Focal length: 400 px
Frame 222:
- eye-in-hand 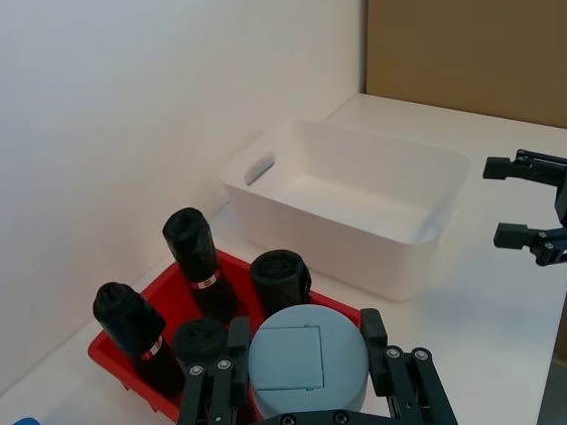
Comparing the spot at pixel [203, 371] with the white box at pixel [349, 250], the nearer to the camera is the spot at pixel [203, 371].
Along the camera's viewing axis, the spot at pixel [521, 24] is 27.0in out.
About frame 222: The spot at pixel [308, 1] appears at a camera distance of 27.3in.
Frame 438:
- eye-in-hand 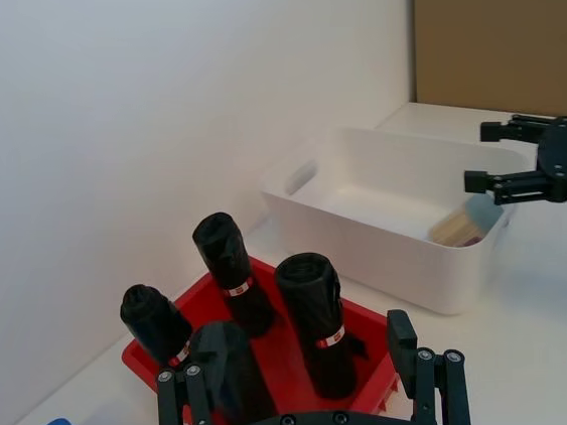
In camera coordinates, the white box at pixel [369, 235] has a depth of 16.8in.
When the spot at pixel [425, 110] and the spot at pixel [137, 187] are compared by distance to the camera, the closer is the spot at pixel [137, 187].
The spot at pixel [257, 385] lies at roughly 11.9in from the camera.
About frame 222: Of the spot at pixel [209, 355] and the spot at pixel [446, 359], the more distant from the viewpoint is the spot at pixel [446, 359].
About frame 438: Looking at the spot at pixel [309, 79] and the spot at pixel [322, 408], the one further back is the spot at pixel [309, 79].
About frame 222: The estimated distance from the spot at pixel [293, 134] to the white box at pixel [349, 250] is 10.2in.
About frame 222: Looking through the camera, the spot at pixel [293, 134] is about 25.5in away.
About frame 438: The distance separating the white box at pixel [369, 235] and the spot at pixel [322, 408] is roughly 7.1in.
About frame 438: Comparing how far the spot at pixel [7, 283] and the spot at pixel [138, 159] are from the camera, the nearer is the spot at pixel [7, 283].
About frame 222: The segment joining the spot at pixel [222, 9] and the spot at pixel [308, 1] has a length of 8.8in.
